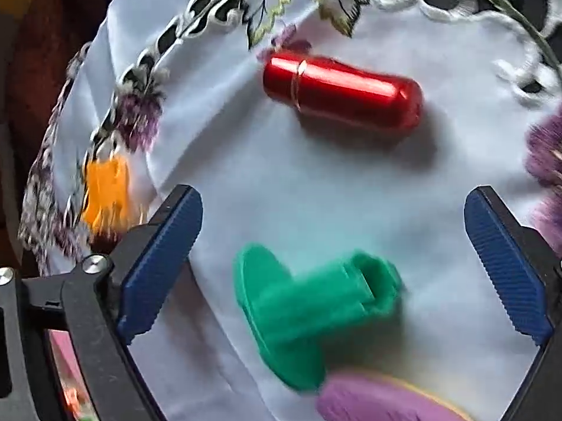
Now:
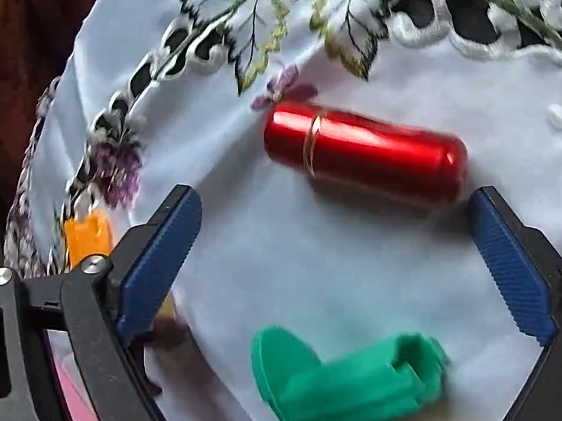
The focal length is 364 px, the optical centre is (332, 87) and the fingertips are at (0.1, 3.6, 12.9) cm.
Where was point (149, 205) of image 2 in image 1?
[165, 145]
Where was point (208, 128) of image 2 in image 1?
[221, 77]
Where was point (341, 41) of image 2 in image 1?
[332, 5]
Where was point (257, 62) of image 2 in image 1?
[266, 23]
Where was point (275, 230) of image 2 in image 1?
[268, 158]
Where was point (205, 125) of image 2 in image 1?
[219, 75]
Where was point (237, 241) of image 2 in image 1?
[237, 172]
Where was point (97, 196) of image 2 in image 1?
[119, 143]
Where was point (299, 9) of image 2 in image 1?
out of view
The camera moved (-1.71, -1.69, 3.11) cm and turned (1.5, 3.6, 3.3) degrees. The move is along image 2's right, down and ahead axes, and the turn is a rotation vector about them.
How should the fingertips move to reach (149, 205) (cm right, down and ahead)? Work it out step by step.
Same point in image 1: (165, 145)
Lens distortion: too large to triangulate
Depth ≈ 18.4 cm
Right of the camera ≈ -10.6 cm
Down from the camera ≈ 6.8 cm
From the fingertips = (right, down, depth) - fingertips = (-10.6, 6.8, 18.4) - (0.1, 3.6, 12.9) = (-10.7, 3.2, 5.5) cm
Between the fingers? no
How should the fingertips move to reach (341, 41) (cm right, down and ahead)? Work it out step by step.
Same point in image 1: (332, 5)
Lens distortion: small
Corrected for the turn = (332, 5) rotated by (-1.5, -3.6, -3.3) degrees = (305, 16)
Disparity in x = 305 - 341 = -36 px
Pixels from centre = 305 - 332 = -27 px
Depth = (focal length × move right - pixels from centre × move ahead) / disparity = (364 × (-1.71) - (-27) × 3.11) / (-36) = (-622.44 - (-83.97)) / (-36) = -538.47 / (-36) = 15.0 cm
Right of the camera = (x - centre x) × depth / focal length = (341 - 332) × 15.0 / 364 = 0.4 cm
Down from the camera = (y - centre y) × depth / focal length = (41 - 87) × 15.0 / 364 = -1.9 cm
From the fingertips = (right, down, depth) - fingertips = (0.4, -1.9, 15.0) - (0.1, 3.6, 12.9) = (0.3, -5.5, 2.1) cm
Between the fingers? no
